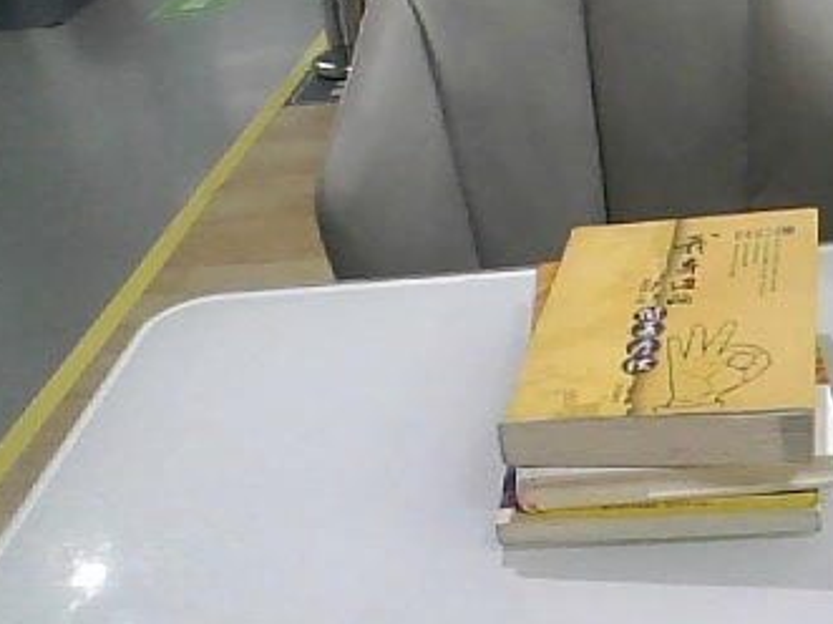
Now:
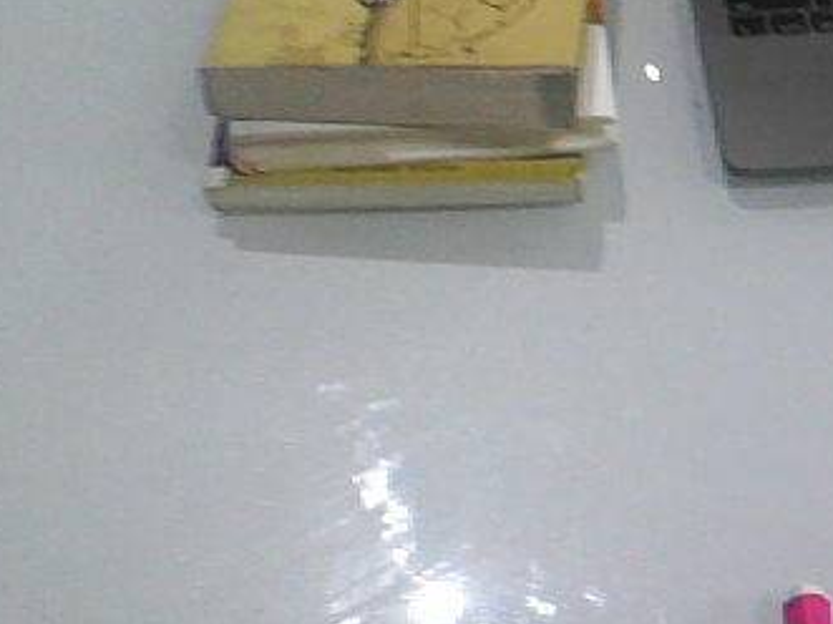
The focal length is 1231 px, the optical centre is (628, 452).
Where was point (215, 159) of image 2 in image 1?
[503, 502]
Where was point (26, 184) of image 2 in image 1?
[345, 529]
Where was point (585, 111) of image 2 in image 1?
[820, 451]
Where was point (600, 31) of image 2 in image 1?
[828, 389]
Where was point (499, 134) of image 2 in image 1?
[745, 473]
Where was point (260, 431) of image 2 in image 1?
out of view
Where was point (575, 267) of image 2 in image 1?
[816, 586]
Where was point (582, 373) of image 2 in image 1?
out of view
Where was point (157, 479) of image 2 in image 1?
out of view
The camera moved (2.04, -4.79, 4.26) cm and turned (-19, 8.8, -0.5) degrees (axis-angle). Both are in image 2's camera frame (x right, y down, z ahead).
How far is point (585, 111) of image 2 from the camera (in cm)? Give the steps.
Same point in image 1: (820, 451)
Lens distortion: small
Corrected for the turn = (820, 451) rotated by (19, -8.8, 0.5) degrees = (635, 30)
Disparity in y = 30 - 111 = -81 px
Pixels from centre = 30 - 452 = -422 px
Depth = (focal length · move down - pixels from centre · move ahead) / disparity = (1231 · (-4.79) - (-422) · 4.26) / (-81) = (-5896.49 - (-1797.72)) / (-81) = -4098.77 / (-81) = 50.6 cm
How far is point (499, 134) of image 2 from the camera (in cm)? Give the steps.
Same point in image 1: (745, 473)
Lens distortion: small
Corrected for the turn = (745, 473) rotated by (19, -8.8, 0.5) degrees = (557, 51)
Disparity in y = 51 - 134 = -83 px
Pixels from centre = 51 - 452 = -401 px
Depth = (focal length · move down - pixels from centre · move ahead) / disparity = (1231 · (-4.79) - (-401) · 4.26) / (-83) = (-5896.49 - (-1708.26)) / (-83) = -4188.23 / (-83) = 50.5 cm
